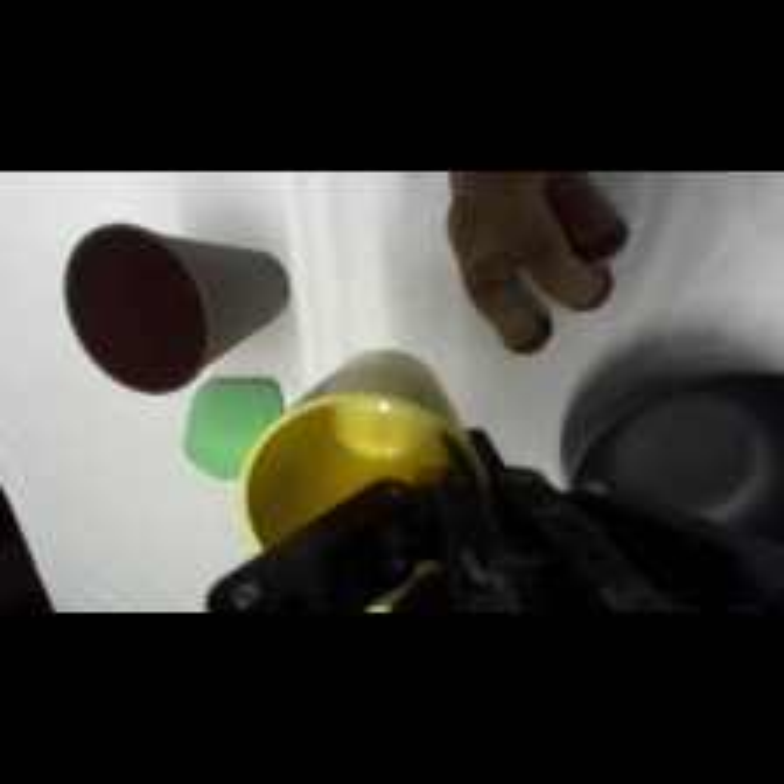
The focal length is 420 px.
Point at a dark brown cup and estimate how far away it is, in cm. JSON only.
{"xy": [152, 313], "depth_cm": 28.3}
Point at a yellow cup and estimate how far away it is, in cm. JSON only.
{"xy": [386, 435], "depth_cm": 20.1}
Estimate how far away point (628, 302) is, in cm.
29.5
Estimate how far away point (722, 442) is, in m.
0.306
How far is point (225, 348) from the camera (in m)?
0.269
